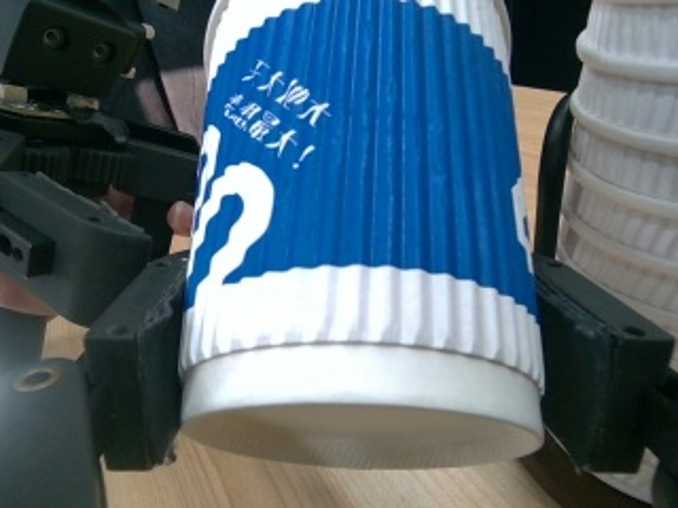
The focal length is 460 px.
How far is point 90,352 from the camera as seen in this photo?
0.063 meters

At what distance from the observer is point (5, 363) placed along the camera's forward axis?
17.7 centimetres

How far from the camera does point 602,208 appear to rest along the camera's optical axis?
0.124 metres

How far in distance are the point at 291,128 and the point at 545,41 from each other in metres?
1.551

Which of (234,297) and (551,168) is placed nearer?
(234,297)

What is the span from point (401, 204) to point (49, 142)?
0.141 m

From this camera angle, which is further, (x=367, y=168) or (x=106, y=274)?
(x=106, y=274)

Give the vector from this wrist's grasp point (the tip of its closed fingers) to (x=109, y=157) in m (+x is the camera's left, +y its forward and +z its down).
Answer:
(0.087, 0.052, -0.042)

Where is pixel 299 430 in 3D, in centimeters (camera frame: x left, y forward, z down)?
(0.6, 6.9, 2.7)

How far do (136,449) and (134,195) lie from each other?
5.11 inches

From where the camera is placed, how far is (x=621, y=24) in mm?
105

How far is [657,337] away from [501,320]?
0.024m

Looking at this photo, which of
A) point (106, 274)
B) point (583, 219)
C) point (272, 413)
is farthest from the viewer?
point (583, 219)

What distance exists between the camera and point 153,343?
6.7cm

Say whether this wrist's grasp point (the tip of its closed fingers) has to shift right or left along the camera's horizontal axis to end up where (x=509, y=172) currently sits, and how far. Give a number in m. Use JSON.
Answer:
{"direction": "right", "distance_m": 0.025}

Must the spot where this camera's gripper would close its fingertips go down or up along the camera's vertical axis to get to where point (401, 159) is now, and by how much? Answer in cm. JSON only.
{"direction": "up", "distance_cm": 2.0}

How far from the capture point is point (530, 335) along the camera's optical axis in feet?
0.229

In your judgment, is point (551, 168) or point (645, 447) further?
point (551, 168)

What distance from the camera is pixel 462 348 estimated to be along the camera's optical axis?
0.060 metres

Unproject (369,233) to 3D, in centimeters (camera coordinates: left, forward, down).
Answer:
(-0.4, 6.3, -0.3)

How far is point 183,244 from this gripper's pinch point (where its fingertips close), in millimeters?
296

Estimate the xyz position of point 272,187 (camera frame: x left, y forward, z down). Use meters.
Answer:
(0.010, 0.067, -0.010)

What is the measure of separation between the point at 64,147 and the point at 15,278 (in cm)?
7.7

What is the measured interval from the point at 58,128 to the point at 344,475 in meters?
0.171

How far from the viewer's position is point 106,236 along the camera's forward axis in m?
0.088

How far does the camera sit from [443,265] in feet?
0.209

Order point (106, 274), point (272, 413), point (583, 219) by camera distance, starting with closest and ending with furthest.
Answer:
point (272, 413) → point (106, 274) → point (583, 219)
